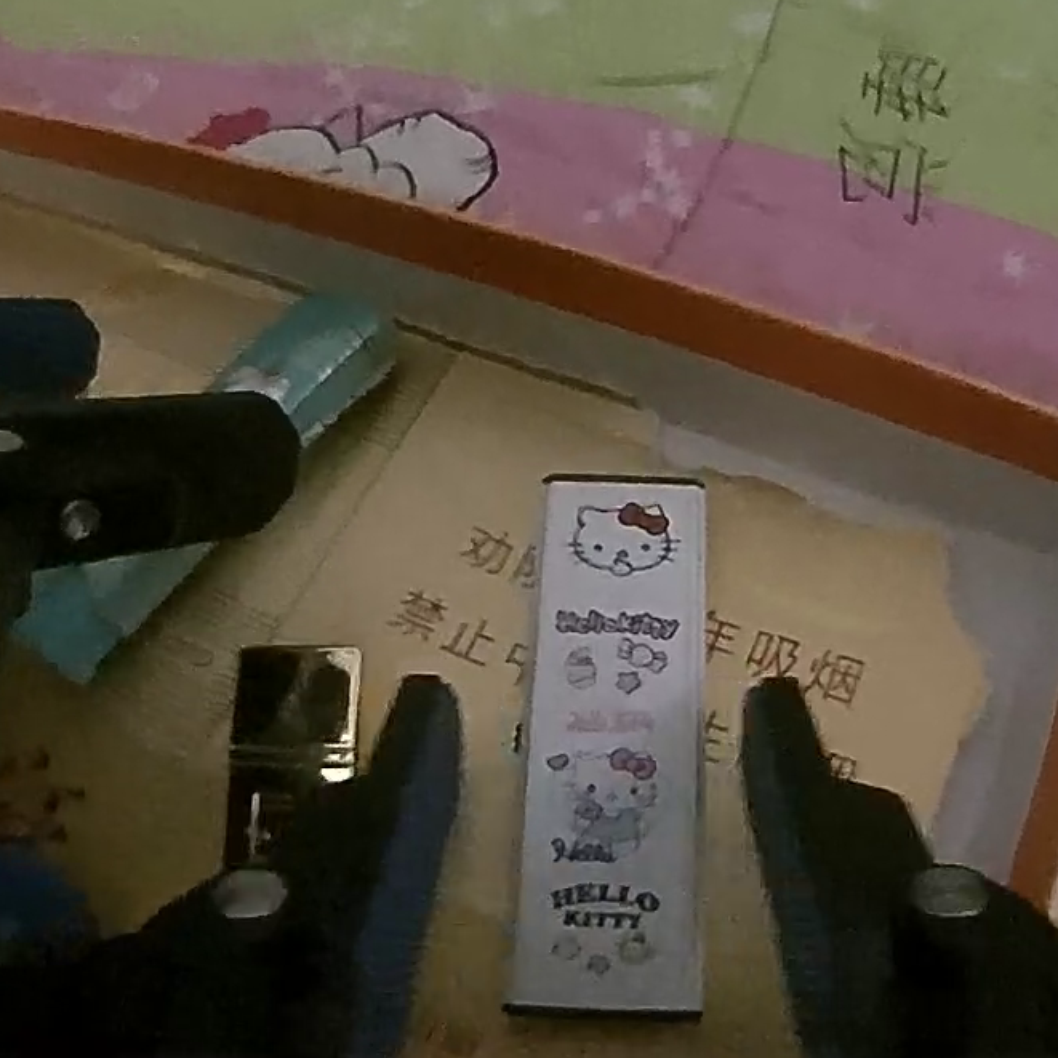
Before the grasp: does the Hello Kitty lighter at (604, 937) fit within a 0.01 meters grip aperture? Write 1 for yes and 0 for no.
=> 0
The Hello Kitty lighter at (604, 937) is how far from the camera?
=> Around 11.2 centimeters.
